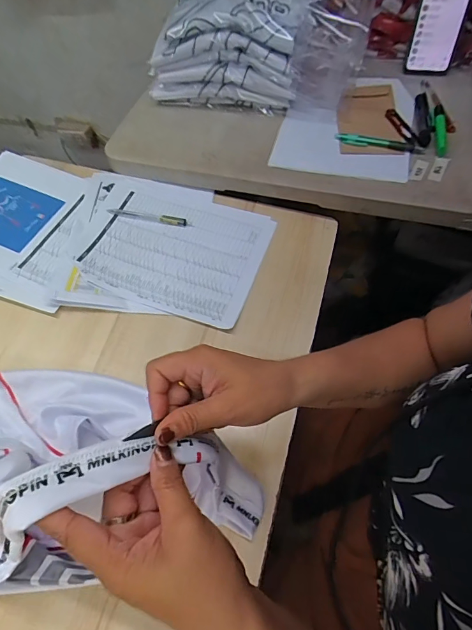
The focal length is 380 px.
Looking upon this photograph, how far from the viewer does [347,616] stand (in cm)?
37.1

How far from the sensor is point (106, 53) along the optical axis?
1.11 meters

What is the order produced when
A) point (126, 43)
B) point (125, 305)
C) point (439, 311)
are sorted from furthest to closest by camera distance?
point (126, 43) → point (125, 305) → point (439, 311)

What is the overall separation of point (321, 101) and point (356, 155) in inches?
5.27

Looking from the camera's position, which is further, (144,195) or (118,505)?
(144,195)

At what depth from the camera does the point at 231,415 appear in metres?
0.27

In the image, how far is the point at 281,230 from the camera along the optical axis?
611mm

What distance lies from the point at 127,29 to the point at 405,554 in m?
1.25

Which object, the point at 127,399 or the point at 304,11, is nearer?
the point at 127,399

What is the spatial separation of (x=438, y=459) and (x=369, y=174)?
0.49 meters

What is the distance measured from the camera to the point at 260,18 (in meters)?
0.61

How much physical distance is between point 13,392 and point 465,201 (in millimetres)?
669

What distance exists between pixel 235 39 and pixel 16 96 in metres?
1.19

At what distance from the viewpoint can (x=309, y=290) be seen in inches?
21.90

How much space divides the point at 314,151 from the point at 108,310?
1.360 ft

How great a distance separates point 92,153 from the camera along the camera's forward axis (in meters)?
1.48

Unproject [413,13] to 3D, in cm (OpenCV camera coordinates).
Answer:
(32.8, -55.7, 70.1)

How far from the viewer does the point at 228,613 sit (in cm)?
21.0

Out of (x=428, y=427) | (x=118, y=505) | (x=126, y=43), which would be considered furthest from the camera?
(x=126, y=43)

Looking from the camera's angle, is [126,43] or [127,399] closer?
[127,399]

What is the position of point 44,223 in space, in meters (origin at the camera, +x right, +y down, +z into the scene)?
(-0.314, -0.150, 0.619)

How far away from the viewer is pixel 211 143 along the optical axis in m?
0.64

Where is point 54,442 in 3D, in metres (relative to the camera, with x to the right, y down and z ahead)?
(-0.218, 0.153, 0.455)
